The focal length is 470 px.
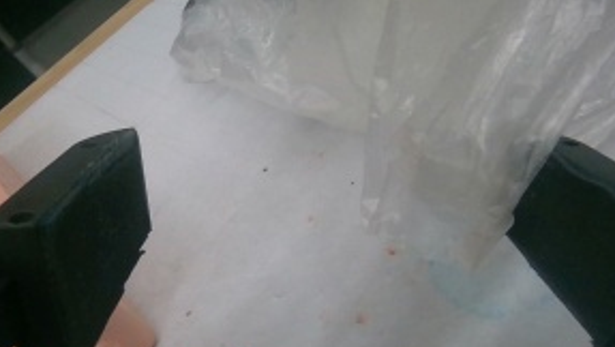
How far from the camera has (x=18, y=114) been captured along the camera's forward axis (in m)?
0.430

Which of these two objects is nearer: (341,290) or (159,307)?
(341,290)

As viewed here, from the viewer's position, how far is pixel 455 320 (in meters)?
0.154

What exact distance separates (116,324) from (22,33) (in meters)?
1.639

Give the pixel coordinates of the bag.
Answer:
[478,91]

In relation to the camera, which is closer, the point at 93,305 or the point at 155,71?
the point at 93,305

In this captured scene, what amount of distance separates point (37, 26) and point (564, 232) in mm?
1769

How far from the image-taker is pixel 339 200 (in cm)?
20.5

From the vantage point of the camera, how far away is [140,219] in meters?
0.101

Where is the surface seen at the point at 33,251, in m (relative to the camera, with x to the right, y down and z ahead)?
(-0.040, 0.012, 0.067)

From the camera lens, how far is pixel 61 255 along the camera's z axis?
2.76 inches

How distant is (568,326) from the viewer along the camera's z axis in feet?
0.463

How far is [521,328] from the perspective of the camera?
145 millimetres

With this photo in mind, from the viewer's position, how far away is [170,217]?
23.9cm

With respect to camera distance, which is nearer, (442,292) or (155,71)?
(442,292)

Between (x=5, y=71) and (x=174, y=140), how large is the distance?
5.079ft

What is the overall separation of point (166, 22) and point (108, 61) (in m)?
0.059

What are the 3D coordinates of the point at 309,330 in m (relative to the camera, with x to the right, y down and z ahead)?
(0.001, 0.058, 0.170)
